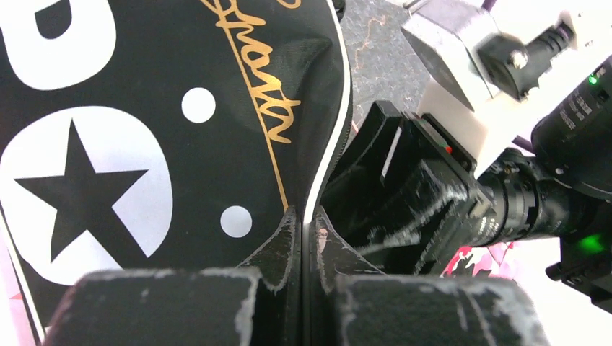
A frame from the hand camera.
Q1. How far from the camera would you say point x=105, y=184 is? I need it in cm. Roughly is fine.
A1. 17 cm

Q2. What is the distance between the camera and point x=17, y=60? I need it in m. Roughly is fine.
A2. 0.17 m

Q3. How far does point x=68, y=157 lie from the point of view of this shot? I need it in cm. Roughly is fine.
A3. 17 cm

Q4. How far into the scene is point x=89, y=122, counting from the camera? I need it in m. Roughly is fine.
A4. 0.17 m

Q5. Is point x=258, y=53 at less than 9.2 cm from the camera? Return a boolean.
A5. False

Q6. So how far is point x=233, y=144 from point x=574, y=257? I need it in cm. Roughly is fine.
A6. 22 cm

